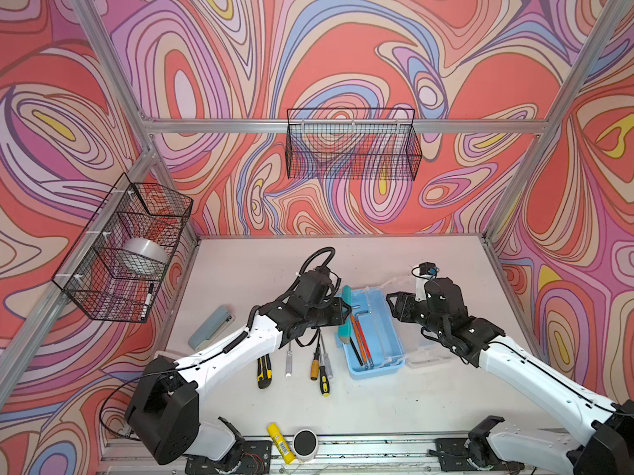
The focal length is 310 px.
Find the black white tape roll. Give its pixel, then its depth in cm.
(305, 442), 72.3 cm
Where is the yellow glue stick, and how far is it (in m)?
(285, 447), 0.742 m
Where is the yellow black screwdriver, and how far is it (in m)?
(324, 382), 0.851 m
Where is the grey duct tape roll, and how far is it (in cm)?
(147, 247), 75.1 cm
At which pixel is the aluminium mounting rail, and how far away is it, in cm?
(323, 471), 73.7 cm
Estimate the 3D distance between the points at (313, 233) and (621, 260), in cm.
93.7
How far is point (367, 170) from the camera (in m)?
1.076
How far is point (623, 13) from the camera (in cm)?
71.1
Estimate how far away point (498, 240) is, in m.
1.235
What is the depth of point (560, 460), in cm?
48.7
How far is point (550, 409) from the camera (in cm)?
47.1
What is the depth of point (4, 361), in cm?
52.0
